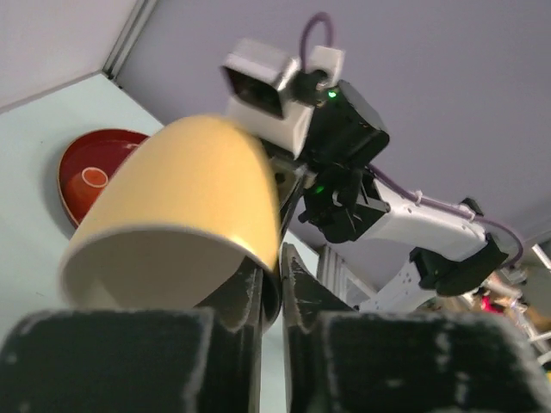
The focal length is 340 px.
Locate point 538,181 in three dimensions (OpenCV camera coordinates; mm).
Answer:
(574, -60, 735)

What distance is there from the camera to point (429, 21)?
24.33 inches

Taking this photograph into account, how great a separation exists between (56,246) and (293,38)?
58.1 centimetres

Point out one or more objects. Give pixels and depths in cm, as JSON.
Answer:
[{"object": "mug", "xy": [190, 198], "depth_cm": 11.5}]

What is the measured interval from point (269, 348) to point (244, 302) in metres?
0.03

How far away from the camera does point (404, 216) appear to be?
1.181 ft

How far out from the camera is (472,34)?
0.61 metres

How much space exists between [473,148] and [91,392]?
83.9 centimetres

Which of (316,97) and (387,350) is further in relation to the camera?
(316,97)

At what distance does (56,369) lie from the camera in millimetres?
31

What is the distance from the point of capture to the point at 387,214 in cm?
34.6

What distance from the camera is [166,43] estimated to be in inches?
29.47

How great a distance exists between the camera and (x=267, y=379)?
0.289 feet

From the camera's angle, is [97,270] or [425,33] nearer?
[97,270]

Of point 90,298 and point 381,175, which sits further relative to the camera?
point 381,175

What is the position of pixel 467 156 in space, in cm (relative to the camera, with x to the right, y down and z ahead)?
(42.0, -11.7, 73.9)

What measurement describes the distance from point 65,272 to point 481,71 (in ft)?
2.50

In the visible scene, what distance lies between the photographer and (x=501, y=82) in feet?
2.12
